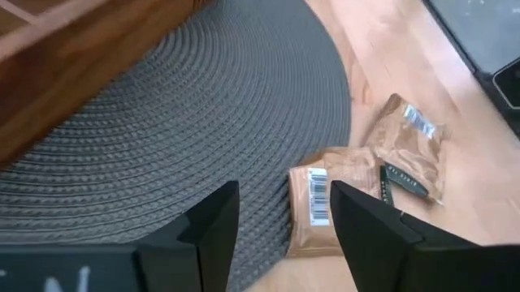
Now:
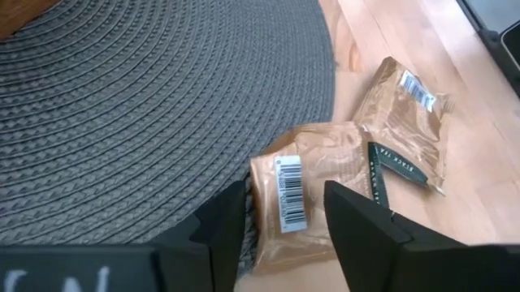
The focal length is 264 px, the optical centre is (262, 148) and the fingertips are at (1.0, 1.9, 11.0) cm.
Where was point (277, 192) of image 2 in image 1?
[308, 194]
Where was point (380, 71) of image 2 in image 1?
[388, 105]
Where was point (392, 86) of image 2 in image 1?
[398, 117]
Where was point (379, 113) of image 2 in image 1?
[387, 138]
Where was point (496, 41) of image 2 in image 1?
[489, 81]
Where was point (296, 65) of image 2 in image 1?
[320, 99]
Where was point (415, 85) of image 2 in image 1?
[417, 116]
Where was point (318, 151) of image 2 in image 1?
[340, 167]
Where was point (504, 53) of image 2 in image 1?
[496, 91]
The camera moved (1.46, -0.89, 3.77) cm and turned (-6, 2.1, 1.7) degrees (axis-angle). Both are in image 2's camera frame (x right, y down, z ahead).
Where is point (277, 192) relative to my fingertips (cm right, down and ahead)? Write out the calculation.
Match in image 1: (308, 194)
Lens distortion: small
Without the rotation = (308, 194) rotated by (6, -2.1, -1.7) degrees = (298, 165)
Shift in y = 165 - 192 = -27 px
Pixels from centre = 165 - 148 = 17 px
Depth = (focal length * move down - pixels from centre * move ahead) / shift = (264 * (-0.89) - 17 * 3.77) / (-27) = (-234.96 - 64.09) / (-27) = -299.05 / (-27) = 11.1 cm
Right of the camera = (x - centre x) * depth / focal length = (277 - 262) * 11.1 / 264 = 0.6 cm
Down from the camera = (y - centre y) * depth / focal length = (192 - 148) * 11.1 / 264 = 1.8 cm
From the fingertips = (right, down, depth) - fingertips = (0.6, 1.8, 11.1) - (1.0, 1.9, 11.0) = (-0.4, -0.1, 0.1) cm
Between the fingers? yes
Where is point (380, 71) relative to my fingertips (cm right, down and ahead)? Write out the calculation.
Match in image 1: (388, 105)
Lens distortion: small
Without the rotation = (388, 105) rotated by (6, -2.1, -1.7) degrees = (377, 73)
Shift in x = 377 - 380 = -3 px, too small to triangulate
Depth ≈ 17.0 cm
Right of the camera = (x - centre x) * depth / focal length = (380 - 262) * 17.0 / 264 = 7.6 cm
Down from the camera = (y - centre y) * depth / focal length = (71 - 148) * 17.0 / 264 = -5.0 cm
From the fingertips = (right, down, depth) - fingertips = (7.6, -5.0, 17.0) - (1.0, 1.9, 11.0) = (6.6, -6.9, 6.0) cm
Between the fingers? no
